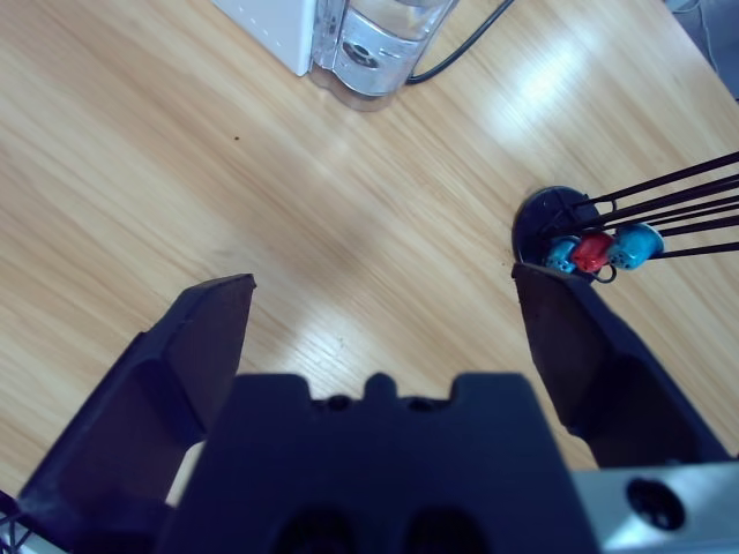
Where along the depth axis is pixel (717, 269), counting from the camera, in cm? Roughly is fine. Around 42 cm.
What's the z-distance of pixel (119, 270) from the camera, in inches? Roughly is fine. Around 10 in.
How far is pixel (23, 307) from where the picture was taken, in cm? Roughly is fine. Around 23 cm.
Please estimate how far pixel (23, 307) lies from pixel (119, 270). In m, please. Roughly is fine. Around 0.07 m.
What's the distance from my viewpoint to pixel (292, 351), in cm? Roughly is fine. Around 28 cm.
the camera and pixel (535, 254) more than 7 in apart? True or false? True.
